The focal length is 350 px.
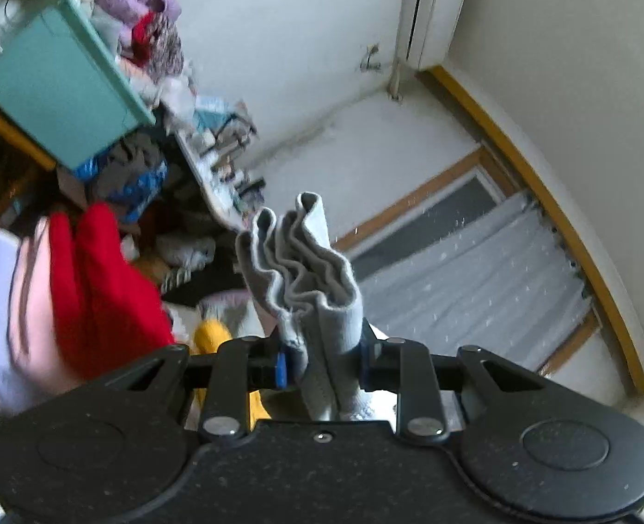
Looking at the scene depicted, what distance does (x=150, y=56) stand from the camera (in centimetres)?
77.9

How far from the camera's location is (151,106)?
76.3cm

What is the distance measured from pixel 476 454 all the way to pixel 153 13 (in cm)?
114.0

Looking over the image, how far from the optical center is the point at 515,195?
1.99 m

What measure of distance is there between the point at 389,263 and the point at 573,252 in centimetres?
129.5

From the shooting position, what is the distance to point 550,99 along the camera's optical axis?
1469 millimetres

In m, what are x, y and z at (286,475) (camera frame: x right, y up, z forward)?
(-0.006, -0.036, 0.050)

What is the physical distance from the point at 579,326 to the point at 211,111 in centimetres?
253.0

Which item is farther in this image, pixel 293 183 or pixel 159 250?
pixel 293 183

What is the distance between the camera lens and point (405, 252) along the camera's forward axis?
205.5cm

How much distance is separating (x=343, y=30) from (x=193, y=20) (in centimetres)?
83.6

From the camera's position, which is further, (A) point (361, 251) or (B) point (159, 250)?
(A) point (361, 251)

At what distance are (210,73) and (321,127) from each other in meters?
1.04

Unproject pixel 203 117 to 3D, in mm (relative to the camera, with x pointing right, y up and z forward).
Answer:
(-523, 628, 1358)

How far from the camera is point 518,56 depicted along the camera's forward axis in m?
1.45

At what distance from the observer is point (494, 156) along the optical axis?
2.08 m

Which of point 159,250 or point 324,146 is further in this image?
point 324,146

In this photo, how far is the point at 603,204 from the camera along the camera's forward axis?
1.57 meters

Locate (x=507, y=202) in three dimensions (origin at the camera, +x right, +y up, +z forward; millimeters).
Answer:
(1209, 374, 1985)

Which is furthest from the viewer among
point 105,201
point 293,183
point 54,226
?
point 293,183

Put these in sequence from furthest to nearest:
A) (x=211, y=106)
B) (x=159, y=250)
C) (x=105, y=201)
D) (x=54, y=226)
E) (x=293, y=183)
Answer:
(x=293, y=183) > (x=159, y=250) > (x=211, y=106) > (x=105, y=201) > (x=54, y=226)

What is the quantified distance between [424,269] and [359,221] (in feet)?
1.61

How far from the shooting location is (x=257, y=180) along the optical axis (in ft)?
6.96
